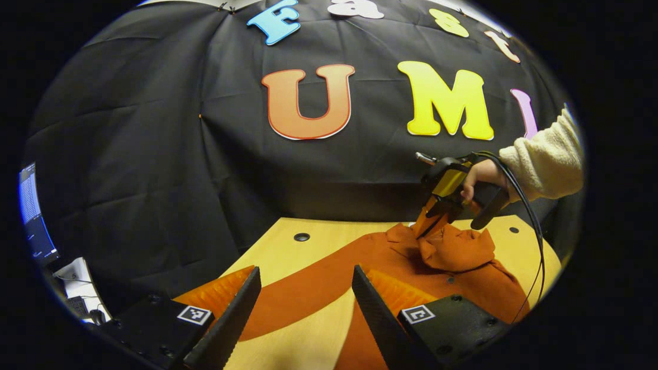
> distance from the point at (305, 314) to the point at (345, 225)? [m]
0.415
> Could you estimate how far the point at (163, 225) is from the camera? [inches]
19.1
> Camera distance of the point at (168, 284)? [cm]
46.5
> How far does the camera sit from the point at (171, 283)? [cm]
47.9
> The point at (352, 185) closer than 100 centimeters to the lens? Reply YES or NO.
YES.
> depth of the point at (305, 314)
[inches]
10.8
